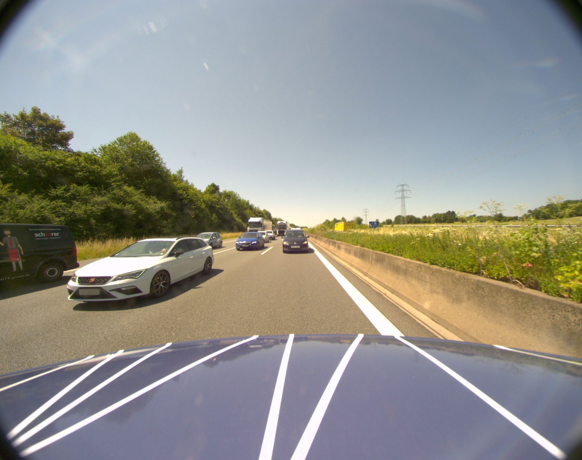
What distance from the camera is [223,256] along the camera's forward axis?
1357 cm

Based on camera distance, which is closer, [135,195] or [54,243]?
[54,243]

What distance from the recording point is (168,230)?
24230 mm

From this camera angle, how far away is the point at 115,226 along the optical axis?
18197 millimetres

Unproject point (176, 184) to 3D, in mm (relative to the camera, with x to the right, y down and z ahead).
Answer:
(-19511, -8090, 34402)

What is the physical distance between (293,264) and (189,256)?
4933 mm

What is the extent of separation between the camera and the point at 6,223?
39.3 feet

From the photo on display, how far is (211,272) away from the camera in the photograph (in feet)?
26.1

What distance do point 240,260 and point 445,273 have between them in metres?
9.92

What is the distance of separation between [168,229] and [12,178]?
1165 cm

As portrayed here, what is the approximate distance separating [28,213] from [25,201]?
161cm

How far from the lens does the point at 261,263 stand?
1039 centimetres

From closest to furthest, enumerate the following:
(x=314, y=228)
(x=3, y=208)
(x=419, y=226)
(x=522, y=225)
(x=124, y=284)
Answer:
(x=522, y=225), (x=124, y=284), (x=3, y=208), (x=314, y=228), (x=419, y=226)

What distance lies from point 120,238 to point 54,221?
5.34 meters

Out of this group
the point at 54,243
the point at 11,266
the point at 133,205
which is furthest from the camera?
the point at 133,205

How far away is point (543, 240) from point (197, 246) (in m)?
8.31

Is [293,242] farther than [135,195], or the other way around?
[135,195]

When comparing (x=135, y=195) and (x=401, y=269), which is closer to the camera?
(x=401, y=269)

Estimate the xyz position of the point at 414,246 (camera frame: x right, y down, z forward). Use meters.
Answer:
(3.73, 0.44, 6.24)

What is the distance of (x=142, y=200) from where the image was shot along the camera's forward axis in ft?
81.1

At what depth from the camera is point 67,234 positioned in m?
7.29

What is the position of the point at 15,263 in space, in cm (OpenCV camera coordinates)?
(-792, 90, 586)

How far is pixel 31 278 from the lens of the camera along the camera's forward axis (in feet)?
20.3
